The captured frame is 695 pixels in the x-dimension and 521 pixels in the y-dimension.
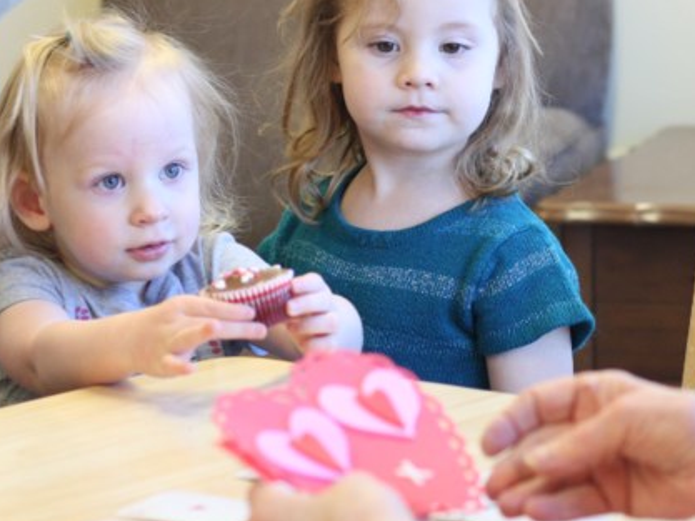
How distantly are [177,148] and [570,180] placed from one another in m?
1.90

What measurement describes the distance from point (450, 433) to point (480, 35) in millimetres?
923

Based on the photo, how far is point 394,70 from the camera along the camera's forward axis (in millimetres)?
2183

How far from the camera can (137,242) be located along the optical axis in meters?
1.99

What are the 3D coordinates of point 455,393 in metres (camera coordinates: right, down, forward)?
(0.10, 0.12, 1.74)

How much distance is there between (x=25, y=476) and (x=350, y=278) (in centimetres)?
79

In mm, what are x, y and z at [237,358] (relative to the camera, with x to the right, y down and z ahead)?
(-107, 96, 1940)

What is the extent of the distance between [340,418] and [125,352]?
1.65 feet

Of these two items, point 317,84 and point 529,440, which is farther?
point 317,84

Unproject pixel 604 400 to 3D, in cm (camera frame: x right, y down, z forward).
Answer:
(18, 10, 138)

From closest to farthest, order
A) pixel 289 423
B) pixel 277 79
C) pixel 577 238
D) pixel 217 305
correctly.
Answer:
pixel 289 423 < pixel 217 305 < pixel 577 238 < pixel 277 79

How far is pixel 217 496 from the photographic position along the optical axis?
1441mm

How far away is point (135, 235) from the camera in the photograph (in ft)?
6.53

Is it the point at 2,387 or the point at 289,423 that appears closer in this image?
the point at 289,423

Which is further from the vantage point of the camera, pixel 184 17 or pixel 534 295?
pixel 184 17

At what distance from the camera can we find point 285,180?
238cm

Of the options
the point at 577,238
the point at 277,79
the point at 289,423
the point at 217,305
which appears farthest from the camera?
the point at 277,79

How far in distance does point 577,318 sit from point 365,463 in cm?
91

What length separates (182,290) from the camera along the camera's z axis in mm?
2115

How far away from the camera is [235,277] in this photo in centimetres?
176

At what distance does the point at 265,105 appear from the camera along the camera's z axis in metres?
4.18

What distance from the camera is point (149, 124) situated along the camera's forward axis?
1.97 m

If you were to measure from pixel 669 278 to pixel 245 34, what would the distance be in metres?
1.24
